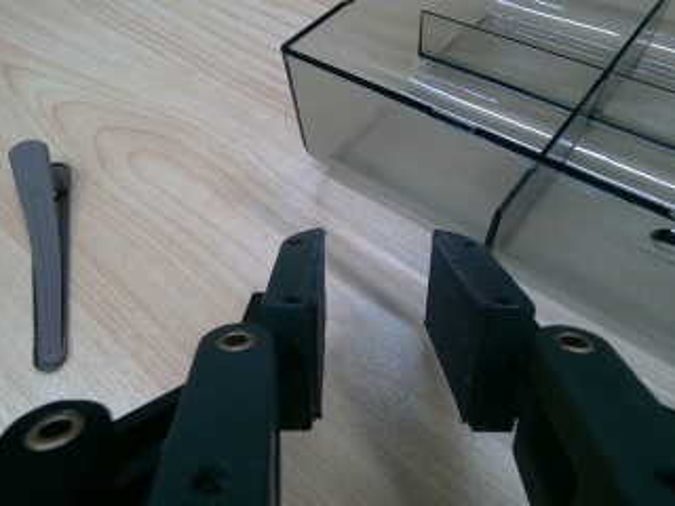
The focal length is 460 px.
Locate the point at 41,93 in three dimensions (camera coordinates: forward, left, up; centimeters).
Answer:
(18.9, 12.3, 6.6)

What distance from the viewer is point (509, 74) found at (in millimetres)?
164

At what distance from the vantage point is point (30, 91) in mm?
191

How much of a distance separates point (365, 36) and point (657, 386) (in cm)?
11.7

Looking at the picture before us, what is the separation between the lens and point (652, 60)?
16.3 centimetres

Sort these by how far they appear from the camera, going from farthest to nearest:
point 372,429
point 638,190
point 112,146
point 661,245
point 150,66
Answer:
point 150,66 > point 112,146 > point 638,190 > point 372,429 > point 661,245

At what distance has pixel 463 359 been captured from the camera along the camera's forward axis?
77 mm

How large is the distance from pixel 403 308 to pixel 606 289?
46mm

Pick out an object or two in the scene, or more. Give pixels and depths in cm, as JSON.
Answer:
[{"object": "clip", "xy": [43, 254], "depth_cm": 13.9}, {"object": "box", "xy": [547, 159], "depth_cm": 8.3}]

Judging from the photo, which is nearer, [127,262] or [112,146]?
[127,262]

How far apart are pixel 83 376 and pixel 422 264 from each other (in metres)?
0.093

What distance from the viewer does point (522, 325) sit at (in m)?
0.069

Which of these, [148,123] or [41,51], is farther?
[41,51]

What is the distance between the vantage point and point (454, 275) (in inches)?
3.18

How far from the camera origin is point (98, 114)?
0.582 feet

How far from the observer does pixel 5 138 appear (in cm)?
17.5

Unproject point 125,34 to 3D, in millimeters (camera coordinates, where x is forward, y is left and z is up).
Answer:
(209, 97, 100)

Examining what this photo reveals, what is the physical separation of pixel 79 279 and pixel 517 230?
12.1cm
